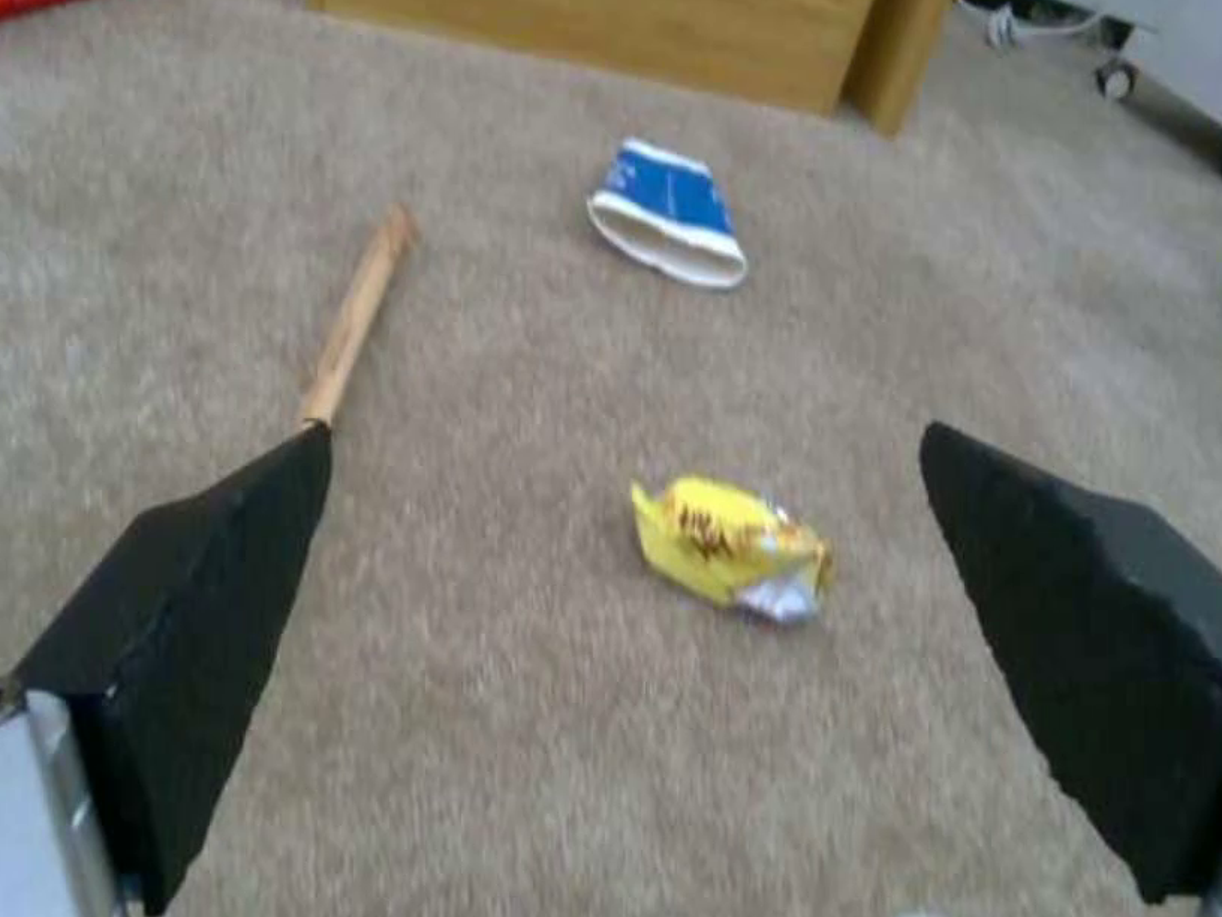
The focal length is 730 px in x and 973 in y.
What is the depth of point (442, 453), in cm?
37.3
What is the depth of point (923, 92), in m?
1.009
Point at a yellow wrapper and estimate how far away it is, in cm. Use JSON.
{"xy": [730, 547], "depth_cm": 35.1}
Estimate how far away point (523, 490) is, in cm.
37.2
